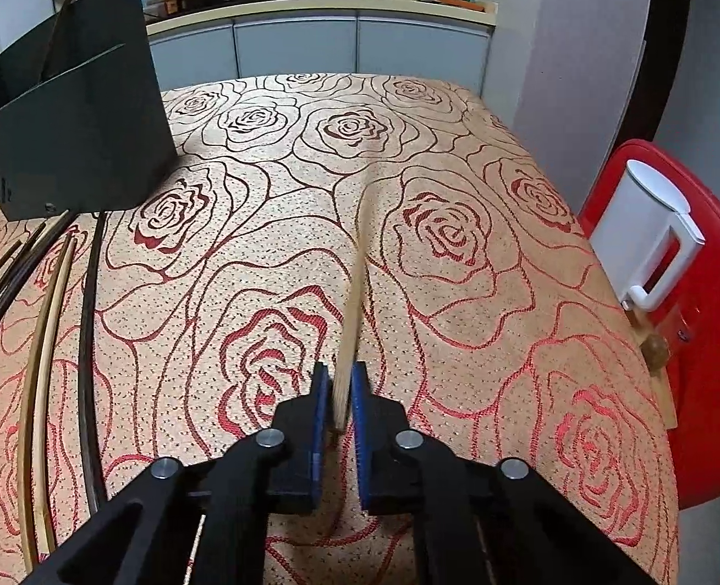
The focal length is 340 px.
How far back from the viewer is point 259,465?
0.224ft

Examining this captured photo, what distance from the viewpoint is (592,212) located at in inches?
24.43

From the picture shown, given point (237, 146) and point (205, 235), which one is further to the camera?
point (237, 146)

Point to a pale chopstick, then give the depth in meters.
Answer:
(354, 289), 0.160 meters

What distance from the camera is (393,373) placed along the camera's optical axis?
5.27 inches

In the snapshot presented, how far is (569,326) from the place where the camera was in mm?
152

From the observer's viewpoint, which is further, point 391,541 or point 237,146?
point 237,146

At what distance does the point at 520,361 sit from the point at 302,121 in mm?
264

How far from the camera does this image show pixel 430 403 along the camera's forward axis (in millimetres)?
126

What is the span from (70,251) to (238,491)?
214 mm

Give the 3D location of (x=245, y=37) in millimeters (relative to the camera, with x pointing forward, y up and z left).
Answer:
(748, 757, 325)

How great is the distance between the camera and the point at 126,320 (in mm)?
141

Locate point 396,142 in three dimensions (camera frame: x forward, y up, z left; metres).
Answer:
(0.258, 0.123, -0.031)

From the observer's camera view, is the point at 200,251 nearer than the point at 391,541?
No

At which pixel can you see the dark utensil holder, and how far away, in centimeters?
(79,129), 14.0 centimeters

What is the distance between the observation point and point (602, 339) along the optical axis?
14.7cm

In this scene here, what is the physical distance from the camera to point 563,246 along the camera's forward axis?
190mm

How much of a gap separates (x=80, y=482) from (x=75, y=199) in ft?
0.687

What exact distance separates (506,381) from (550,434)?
0.032 metres
